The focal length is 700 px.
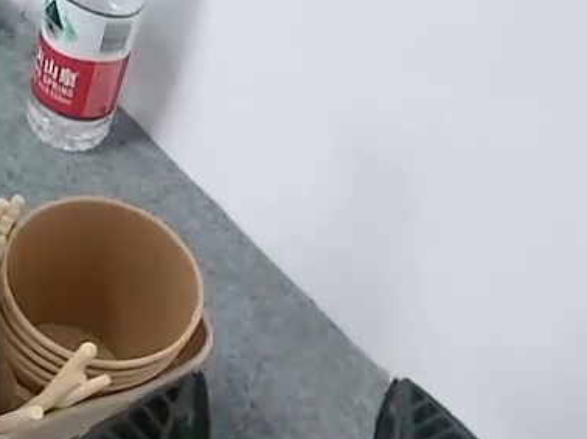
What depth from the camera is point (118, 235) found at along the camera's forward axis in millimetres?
291

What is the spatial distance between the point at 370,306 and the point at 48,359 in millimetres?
312

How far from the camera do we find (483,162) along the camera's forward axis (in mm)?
428

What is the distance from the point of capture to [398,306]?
1.646ft

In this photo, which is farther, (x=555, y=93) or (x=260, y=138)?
(x=260, y=138)

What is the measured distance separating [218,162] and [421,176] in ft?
0.555

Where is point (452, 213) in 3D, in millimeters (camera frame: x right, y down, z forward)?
(99, -4, 452)

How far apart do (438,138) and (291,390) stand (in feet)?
0.611

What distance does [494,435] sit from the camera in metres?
0.499

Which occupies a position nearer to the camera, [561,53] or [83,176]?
[561,53]

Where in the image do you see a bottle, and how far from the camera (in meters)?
[86, 33], 0.454 meters

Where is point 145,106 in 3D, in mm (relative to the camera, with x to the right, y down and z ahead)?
(-121, -92, 576)

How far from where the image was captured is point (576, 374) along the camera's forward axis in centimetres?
44.7

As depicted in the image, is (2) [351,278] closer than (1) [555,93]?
No

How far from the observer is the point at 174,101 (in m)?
0.555

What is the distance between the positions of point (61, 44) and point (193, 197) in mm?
149

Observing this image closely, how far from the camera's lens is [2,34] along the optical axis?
58.6cm

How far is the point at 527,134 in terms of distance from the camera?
1.339 ft
